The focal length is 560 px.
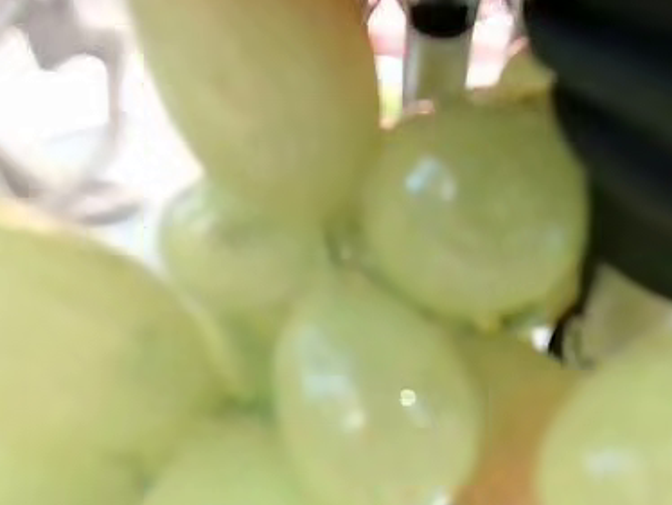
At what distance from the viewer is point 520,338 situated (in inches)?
2.95

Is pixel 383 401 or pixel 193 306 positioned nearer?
pixel 383 401

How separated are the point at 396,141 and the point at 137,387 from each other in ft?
0.177

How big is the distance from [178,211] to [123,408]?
0.031 meters

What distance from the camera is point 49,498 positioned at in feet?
0.289

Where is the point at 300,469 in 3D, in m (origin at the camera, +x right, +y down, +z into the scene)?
(-0.005, 0.032, 0.084)

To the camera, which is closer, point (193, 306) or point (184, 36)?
point (184, 36)

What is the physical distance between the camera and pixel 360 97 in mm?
69

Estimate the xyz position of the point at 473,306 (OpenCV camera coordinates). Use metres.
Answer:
(0.017, 0.007, 0.069)

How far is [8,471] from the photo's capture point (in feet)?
0.289

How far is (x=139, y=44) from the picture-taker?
7.0 centimetres

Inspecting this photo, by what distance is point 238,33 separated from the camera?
2.52 inches

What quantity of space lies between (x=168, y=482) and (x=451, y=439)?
43 mm

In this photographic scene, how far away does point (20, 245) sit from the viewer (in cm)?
8.2

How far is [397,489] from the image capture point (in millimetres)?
82

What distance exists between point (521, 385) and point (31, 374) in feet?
0.216

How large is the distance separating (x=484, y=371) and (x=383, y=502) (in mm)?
27

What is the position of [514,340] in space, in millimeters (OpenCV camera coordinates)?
(24, 12, 74)

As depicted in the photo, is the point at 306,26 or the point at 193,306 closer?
the point at 306,26

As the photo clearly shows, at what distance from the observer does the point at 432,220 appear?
0.067 m

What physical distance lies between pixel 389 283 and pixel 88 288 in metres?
0.045
